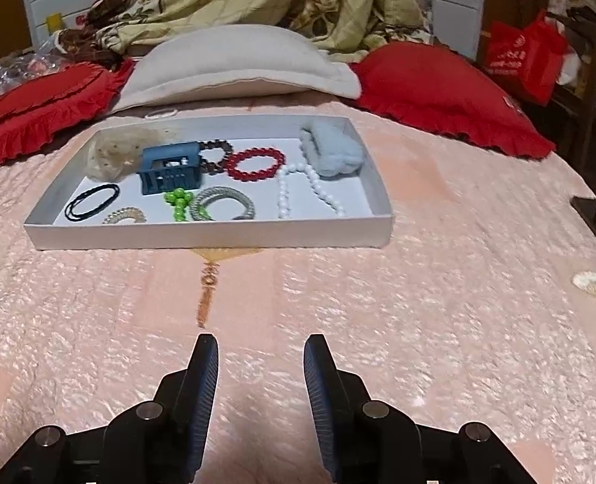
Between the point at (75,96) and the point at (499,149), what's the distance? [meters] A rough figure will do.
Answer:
0.69 meters
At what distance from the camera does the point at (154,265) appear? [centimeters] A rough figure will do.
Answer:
26 centimeters
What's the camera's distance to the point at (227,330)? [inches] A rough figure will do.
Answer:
9 inches
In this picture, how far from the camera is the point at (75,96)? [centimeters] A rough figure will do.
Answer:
43 centimeters
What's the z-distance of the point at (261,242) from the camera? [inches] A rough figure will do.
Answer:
11 inches
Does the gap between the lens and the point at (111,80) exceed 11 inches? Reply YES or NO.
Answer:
YES
